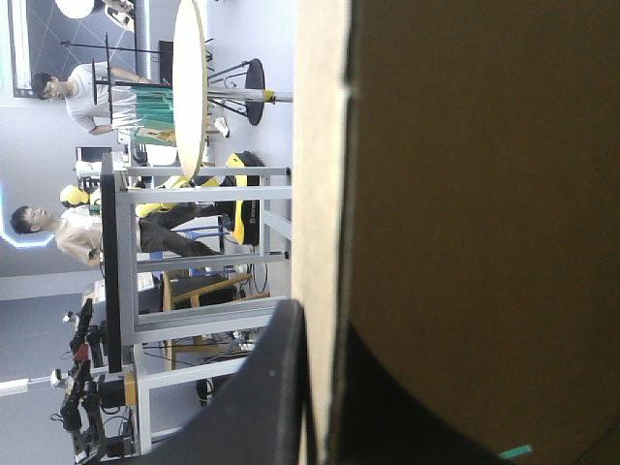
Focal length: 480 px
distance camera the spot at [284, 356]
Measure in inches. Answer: Around 3.5 in.
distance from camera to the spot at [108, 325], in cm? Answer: Around 194.3 cm.
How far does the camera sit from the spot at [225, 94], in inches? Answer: Around 98.4 in.
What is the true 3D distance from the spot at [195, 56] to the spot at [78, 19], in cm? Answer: Around 432.4 cm.
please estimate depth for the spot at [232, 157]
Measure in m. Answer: Around 4.042 m.
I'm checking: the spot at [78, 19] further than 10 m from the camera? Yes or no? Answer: No.
